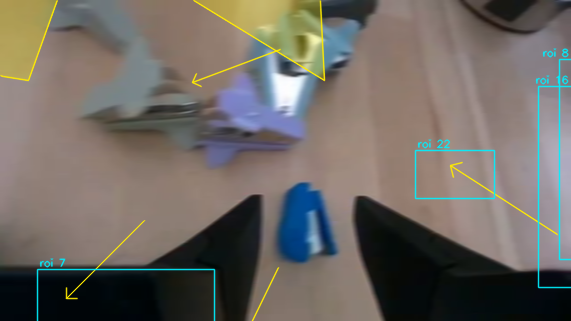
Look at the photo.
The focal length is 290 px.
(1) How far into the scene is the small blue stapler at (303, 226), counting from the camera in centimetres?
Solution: That's 14.2 cm.
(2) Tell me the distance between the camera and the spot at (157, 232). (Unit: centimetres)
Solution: It's roughly 14.1 cm from the lens.
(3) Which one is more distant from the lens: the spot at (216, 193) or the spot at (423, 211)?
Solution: The more distant is the spot at (423, 211).
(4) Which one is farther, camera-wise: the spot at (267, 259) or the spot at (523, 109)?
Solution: The spot at (523, 109), it's more distant.
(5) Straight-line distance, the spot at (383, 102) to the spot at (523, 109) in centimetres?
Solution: Roughly 12.8 cm in a straight line.
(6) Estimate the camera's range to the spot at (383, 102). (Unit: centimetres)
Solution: The spot at (383, 102) sits about 20.0 cm away.
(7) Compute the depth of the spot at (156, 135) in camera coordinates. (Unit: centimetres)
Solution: Roughly 15.6 cm.
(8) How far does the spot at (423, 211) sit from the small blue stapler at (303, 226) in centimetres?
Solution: Around 8.6 cm, point to point.
